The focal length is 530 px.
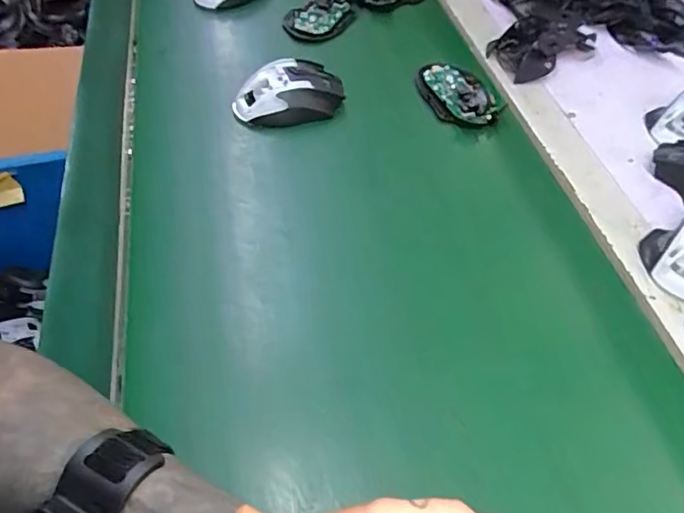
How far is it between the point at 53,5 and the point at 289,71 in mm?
747

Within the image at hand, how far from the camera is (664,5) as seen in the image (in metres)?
0.734

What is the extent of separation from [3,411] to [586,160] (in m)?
0.536

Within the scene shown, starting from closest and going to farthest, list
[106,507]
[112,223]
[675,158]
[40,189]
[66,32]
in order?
[106,507] → [112,223] → [675,158] → [40,189] → [66,32]

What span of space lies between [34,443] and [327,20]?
583 mm

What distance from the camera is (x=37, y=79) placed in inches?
30.56

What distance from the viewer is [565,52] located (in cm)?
66.9

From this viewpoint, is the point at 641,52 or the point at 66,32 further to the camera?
the point at 66,32

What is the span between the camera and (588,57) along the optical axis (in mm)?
677

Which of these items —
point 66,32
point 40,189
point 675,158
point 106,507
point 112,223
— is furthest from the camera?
point 66,32

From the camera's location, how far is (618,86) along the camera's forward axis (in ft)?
2.103

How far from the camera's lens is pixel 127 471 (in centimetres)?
24.9

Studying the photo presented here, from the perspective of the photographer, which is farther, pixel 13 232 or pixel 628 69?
pixel 13 232

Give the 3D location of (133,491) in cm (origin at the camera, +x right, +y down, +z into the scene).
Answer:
(-9.8, 11.0, 24.7)

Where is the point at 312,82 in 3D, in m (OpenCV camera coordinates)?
(-0.031, -0.180, 0.548)

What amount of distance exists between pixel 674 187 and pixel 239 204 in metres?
0.420

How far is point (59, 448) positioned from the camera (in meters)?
0.256

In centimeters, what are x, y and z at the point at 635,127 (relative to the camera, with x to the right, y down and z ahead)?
(31.7, -14.0, 59.2)

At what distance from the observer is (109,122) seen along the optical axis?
48.8cm

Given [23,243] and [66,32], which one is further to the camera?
[66,32]

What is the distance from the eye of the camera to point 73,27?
3.170ft

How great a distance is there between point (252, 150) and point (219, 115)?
6.0 centimetres

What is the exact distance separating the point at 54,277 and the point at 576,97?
572mm
